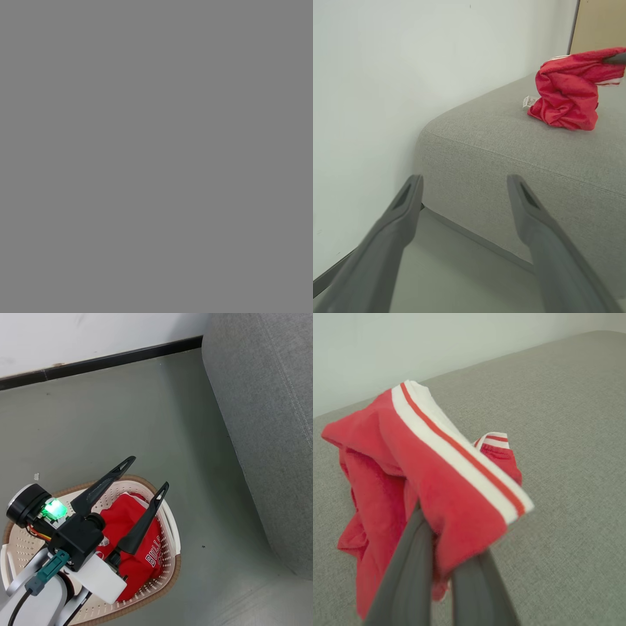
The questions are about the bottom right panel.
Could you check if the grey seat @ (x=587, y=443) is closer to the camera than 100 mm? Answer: no
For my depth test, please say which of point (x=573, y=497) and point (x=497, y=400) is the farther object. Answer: point (x=497, y=400)
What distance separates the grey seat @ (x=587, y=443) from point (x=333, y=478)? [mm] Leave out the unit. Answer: 257
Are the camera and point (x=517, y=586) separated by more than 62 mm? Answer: yes
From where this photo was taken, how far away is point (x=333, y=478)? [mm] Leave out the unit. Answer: 191
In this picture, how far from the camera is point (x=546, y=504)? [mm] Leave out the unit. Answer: 190
